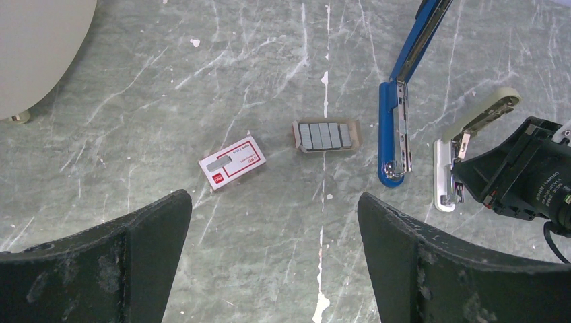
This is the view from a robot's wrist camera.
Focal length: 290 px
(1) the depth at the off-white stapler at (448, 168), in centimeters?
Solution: 41cm
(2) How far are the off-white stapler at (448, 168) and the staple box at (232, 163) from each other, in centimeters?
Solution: 30cm
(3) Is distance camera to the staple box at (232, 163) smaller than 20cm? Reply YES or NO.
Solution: NO
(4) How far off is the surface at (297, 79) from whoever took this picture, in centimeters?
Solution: 40cm
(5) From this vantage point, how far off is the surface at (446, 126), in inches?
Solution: 17in
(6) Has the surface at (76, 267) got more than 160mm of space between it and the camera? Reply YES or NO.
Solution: NO
